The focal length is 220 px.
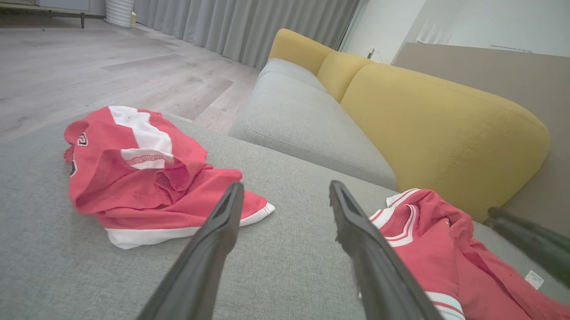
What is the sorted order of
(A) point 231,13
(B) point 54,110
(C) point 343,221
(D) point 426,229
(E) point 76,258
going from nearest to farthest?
1. (C) point 343,221
2. (E) point 76,258
3. (D) point 426,229
4. (B) point 54,110
5. (A) point 231,13

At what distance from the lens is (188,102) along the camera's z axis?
1409mm

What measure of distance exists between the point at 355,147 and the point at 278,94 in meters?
0.409

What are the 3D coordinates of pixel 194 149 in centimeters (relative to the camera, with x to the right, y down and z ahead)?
(-11.8, -2.7, 28.3)

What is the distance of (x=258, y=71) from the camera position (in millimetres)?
3212

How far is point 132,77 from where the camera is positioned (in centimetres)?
140.3

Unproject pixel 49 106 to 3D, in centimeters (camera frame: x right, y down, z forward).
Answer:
(-99.3, -26.7, 86.0)

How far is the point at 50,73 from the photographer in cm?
107.6

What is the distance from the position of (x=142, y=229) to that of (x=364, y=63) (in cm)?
172.4

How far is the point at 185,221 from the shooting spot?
0.197 meters

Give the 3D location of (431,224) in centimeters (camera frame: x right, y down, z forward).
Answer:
(23.5, 8.8, 34.5)

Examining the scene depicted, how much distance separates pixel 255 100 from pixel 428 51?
1.246 metres

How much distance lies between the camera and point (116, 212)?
0.177m

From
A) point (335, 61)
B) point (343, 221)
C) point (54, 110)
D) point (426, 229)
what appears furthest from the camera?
point (335, 61)

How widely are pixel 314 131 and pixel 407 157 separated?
35.7 cm

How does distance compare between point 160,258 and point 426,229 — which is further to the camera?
point 426,229

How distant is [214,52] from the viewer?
3.299m

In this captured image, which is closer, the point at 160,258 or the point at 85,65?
the point at 160,258

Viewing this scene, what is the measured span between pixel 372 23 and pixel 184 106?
7.318ft

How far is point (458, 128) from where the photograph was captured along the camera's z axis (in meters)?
0.612

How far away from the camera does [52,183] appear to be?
209 mm

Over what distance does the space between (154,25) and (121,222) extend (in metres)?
4.090
